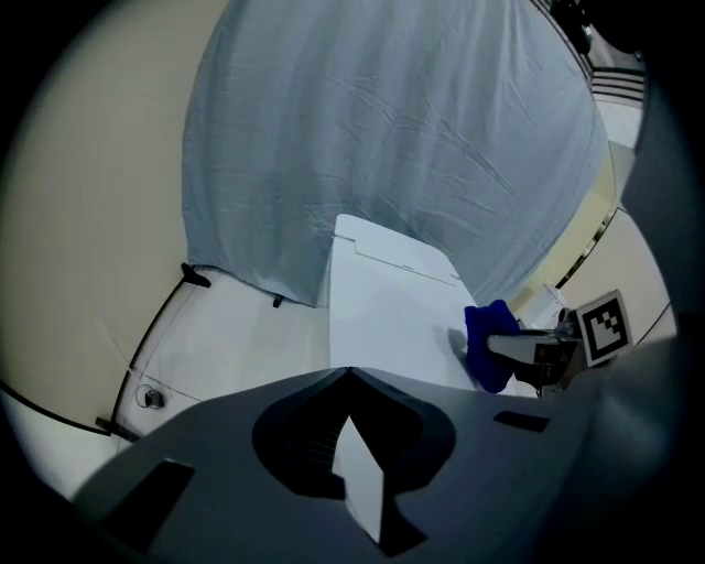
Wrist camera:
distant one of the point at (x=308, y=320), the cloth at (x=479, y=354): The point at (x=308, y=320).
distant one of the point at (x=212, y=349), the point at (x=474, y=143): The point at (x=212, y=349).
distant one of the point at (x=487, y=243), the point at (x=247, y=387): The point at (x=487, y=243).
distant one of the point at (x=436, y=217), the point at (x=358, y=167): The point at (x=436, y=217).
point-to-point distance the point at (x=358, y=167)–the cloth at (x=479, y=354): 0.567 m.
